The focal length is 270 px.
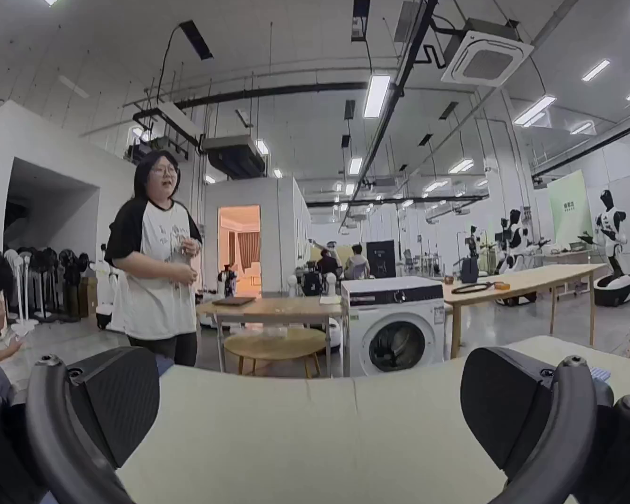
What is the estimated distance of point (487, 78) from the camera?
268.2cm

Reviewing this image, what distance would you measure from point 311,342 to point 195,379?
3.467 ft

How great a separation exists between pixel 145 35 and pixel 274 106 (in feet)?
13.37

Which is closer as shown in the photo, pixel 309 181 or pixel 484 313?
pixel 484 313

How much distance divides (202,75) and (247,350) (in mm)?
6123

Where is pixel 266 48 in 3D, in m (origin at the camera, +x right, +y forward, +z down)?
(-0.975, 4.369, -4.149)

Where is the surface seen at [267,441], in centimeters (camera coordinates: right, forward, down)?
(-11.8, 59.6, 50.4)

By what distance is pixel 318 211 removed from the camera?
8736 millimetres

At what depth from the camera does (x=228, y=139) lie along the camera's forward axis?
5.01 m

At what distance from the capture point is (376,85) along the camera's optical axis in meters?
3.33

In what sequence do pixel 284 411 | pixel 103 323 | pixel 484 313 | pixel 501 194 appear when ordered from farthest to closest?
pixel 501 194 > pixel 484 313 > pixel 103 323 > pixel 284 411

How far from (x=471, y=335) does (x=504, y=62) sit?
3.49 metres

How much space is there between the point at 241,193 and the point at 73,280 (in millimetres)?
4453

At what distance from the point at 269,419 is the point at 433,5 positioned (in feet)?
12.09

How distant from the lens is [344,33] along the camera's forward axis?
13.325 ft

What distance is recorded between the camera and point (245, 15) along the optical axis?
3.40m

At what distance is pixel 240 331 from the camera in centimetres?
210.2

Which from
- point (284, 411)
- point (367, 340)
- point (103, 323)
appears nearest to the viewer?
point (284, 411)

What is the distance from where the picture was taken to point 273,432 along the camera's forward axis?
25.23 inches

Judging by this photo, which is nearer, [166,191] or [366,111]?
[166,191]

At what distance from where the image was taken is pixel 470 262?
2.02 metres

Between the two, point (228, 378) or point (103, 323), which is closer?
point (228, 378)

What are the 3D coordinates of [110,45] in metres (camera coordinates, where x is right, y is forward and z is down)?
(-4.200, 3.244, -4.048)
